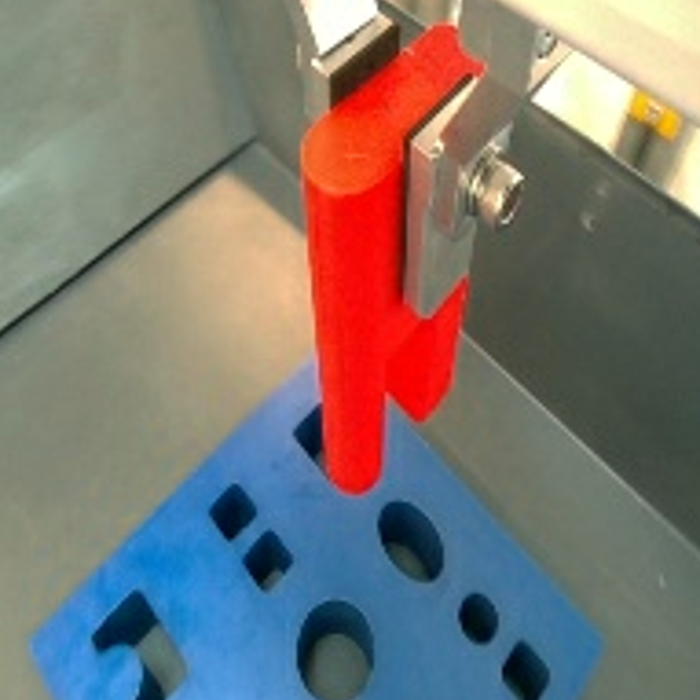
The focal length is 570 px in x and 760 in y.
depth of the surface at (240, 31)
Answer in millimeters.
518 millimeters.
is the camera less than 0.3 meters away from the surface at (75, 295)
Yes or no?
No.
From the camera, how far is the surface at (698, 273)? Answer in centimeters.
33.8 centimeters.
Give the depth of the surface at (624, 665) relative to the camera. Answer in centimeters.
36.0 centimeters.
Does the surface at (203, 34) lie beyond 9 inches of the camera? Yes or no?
Yes.
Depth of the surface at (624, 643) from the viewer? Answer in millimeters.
366 millimeters.
